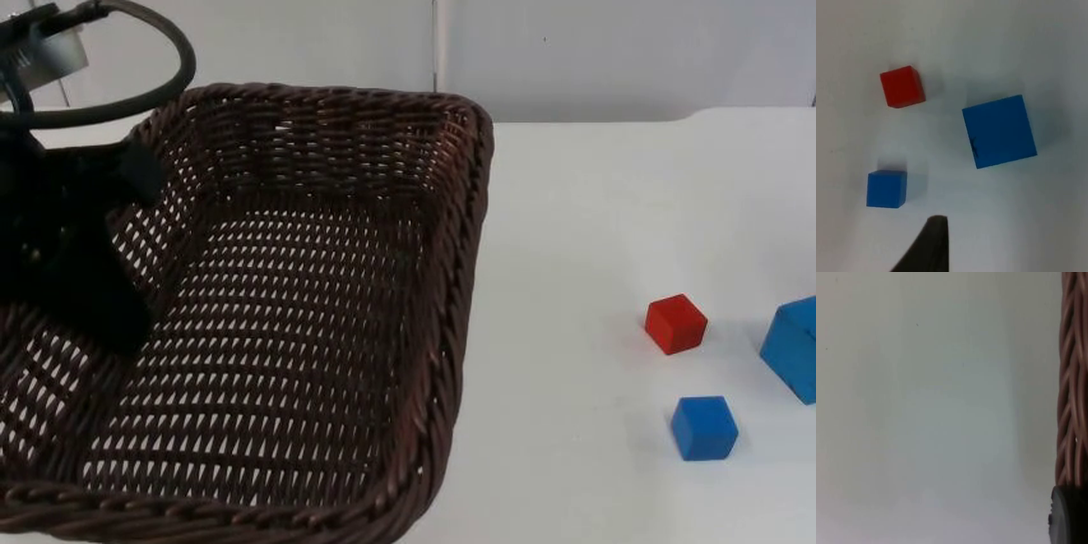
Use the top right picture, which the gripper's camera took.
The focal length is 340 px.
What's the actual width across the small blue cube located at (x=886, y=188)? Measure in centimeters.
roughly 3.5 centimeters
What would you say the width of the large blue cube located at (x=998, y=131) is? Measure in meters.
Around 0.048 meters across.
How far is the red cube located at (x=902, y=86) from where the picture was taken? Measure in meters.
0.298 meters, roughly.
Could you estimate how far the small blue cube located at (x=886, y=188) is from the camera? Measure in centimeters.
29.6 centimeters.
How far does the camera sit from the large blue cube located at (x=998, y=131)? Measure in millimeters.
About 268 millimeters.
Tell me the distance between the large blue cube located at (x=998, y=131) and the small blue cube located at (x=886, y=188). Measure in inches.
About 4.3 inches, straight-line.
